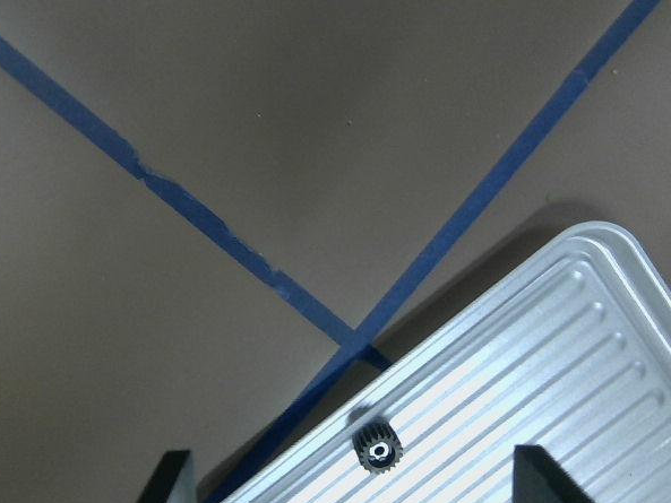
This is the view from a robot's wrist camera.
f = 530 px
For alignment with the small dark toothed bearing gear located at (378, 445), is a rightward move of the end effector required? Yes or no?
yes
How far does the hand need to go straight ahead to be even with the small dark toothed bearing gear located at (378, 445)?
approximately 87 mm
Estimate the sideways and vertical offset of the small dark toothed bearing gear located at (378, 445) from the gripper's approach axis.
right: 20 mm, down: 35 mm
